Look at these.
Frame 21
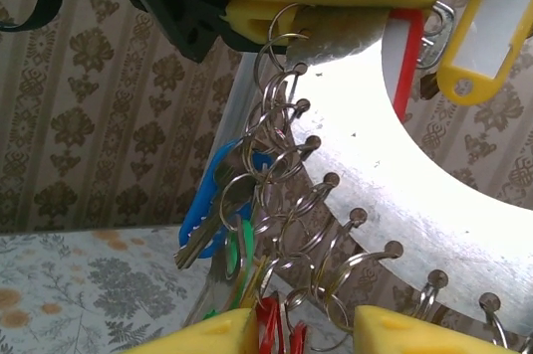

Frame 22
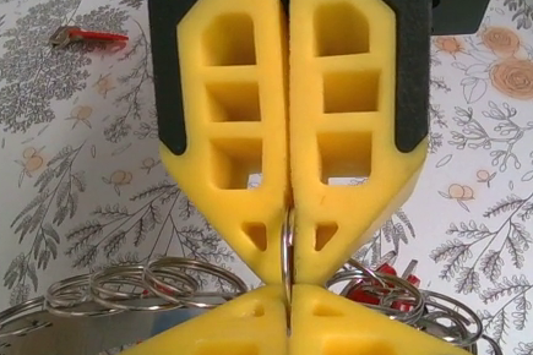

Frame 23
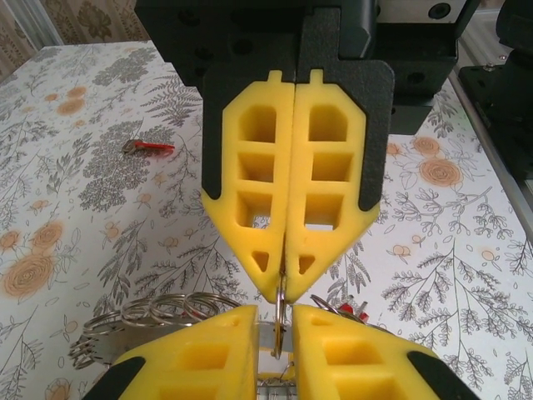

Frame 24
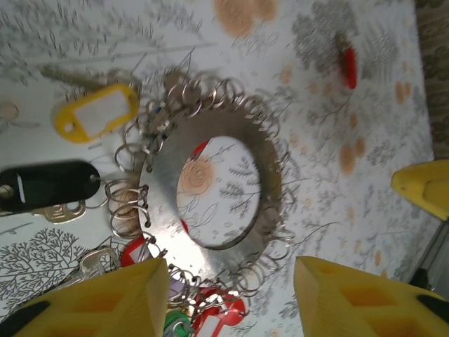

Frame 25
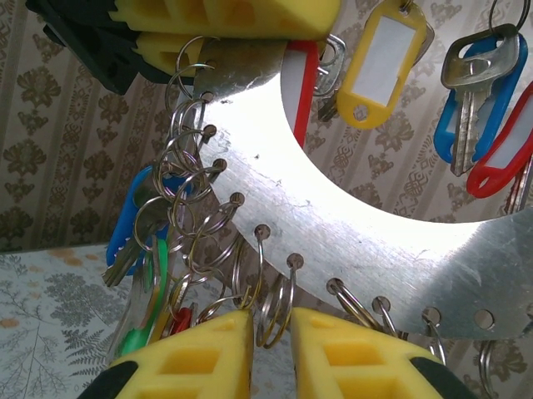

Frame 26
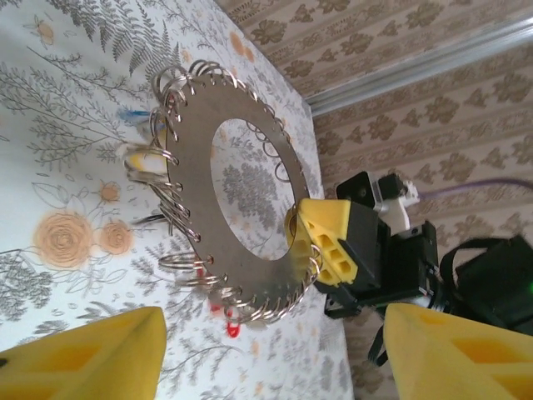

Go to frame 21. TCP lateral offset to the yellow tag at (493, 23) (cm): 6 right
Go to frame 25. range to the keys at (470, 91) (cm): 11
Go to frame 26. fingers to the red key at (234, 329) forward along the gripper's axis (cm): 20
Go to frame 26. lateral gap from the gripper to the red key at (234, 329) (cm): 4 left
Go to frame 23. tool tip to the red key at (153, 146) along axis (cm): 30
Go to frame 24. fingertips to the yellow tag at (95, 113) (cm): 12
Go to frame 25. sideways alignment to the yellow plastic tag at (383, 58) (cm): 4 right
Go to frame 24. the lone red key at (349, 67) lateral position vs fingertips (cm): 15 right
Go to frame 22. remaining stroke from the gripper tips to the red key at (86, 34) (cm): 30
